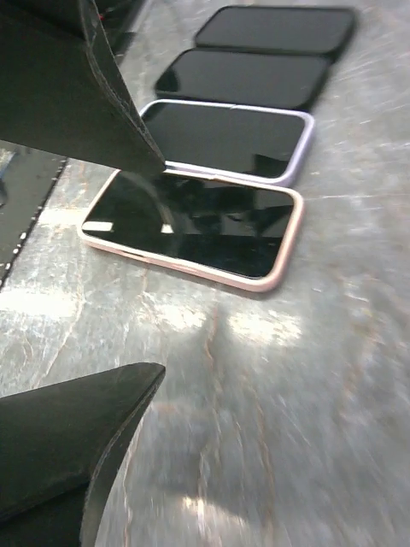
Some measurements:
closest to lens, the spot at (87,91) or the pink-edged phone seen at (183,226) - the spot at (87,91)
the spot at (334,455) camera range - 154 mm
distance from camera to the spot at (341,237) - 209 mm
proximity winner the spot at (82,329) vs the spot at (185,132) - the spot at (82,329)
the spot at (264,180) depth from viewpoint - 228 mm
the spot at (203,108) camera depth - 283 mm
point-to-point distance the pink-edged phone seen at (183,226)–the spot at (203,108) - 124 mm
